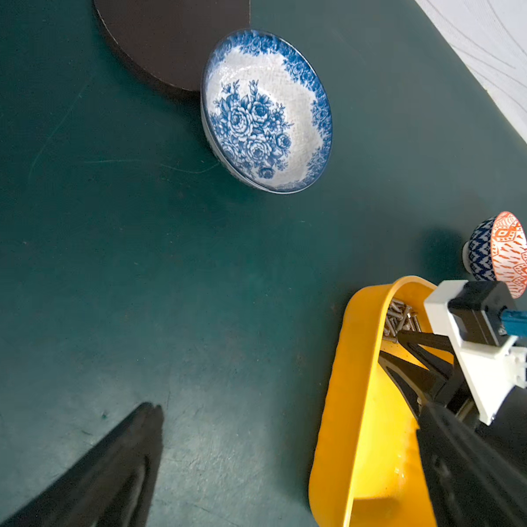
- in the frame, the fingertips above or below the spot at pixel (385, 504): above
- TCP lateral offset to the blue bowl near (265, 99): left by 2.3 cm
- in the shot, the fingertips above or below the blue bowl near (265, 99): below
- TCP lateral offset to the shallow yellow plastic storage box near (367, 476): right by 8.0 cm
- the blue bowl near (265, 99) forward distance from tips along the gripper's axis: 23.0 cm
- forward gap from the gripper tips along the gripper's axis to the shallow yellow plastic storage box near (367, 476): 11.7 cm
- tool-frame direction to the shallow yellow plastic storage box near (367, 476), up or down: down
